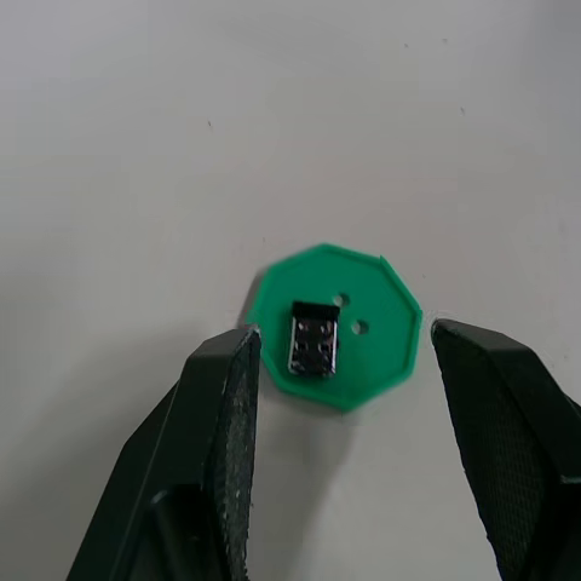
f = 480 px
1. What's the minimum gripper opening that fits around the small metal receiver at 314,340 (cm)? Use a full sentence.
To grasp the small metal receiver at 314,340, the gripper must open about 1.2 centimetres.
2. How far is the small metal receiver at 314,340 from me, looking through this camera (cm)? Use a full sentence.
The depth of the small metal receiver at 314,340 is 12.1 centimetres.
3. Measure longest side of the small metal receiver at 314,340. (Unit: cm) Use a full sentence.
Tip to tip, the small metal receiver at 314,340 measures about 1.9 centimetres.
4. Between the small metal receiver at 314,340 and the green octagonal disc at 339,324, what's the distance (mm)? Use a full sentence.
The Euclidean distance from the small metal receiver at 314,340 to the green octagonal disc at 339,324 measures 9 millimetres.
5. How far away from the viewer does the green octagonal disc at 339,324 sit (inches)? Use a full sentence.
Measured from the camera, the green octagonal disc at 339,324 is 5.0 inches away.
